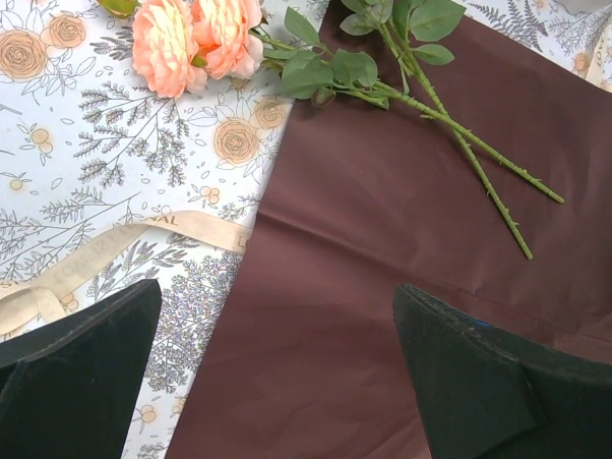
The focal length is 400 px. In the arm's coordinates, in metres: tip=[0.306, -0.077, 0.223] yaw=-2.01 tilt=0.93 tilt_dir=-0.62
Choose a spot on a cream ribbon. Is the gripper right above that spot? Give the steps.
Cream ribbon: pixel (0, 306)
Where the gripper would land: (223, 269)
Offset right in the picture ≈ -0.173 m
Offset up in the picture ≈ -0.029 m
Picture right, in the arm's axes = (cos(yaw), sin(yaw)) = (cos(-2.01), sin(-2.01)) = (-0.425, -0.905)
Picture up, in the arm's axes = (-sin(yaw), cos(yaw)) = (0.905, -0.425)
Move = offset right × picture right + offset up × picture up = -0.173 × (-0.425, -0.905) + (-0.029) × (0.905, -0.425) = (0.047, 0.169) m
Goal = tip + move = (0.306, -0.077) + (0.047, 0.169) = (0.353, 0.092) m
Distance to move = √(0.047² + 0.169²) = 0.175 m
Lined up (within 0.02 m)? 0.175 ≥ 0.02, so no
